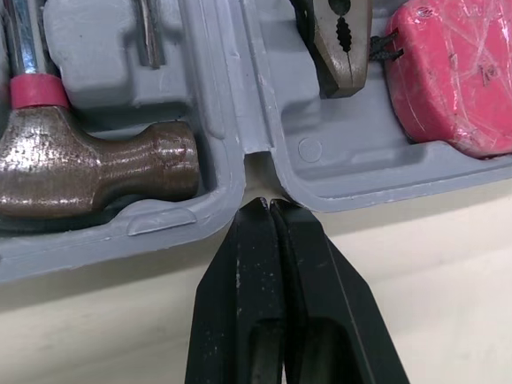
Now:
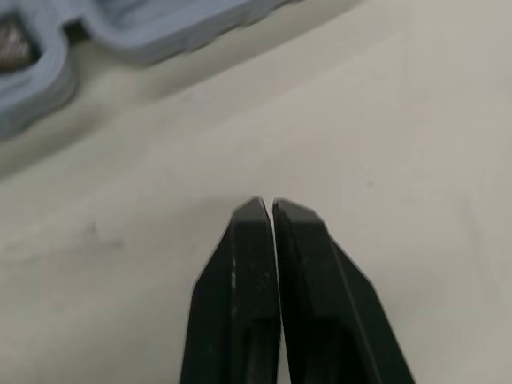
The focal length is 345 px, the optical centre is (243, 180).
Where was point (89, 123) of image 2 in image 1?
hidden
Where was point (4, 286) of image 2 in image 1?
out of view
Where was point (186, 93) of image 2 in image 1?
hidden
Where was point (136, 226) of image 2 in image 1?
out of view
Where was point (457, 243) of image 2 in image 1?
out of view
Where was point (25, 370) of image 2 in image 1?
out of view
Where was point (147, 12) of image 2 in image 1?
[329, 160]
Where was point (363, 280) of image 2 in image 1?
on the gripper
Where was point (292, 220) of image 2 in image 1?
on the gripper
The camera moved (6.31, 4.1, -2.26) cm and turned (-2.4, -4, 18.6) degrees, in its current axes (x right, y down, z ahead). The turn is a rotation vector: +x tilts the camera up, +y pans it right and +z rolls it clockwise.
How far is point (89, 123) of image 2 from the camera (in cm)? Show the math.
Match in image 1: hidden, so can't triangulate
Depth by eye ≈ 12.1 cm
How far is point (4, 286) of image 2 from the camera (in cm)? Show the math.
Match in image 1: out of view, so can't triangulate
Depth by eye ≈ 11.1 cm
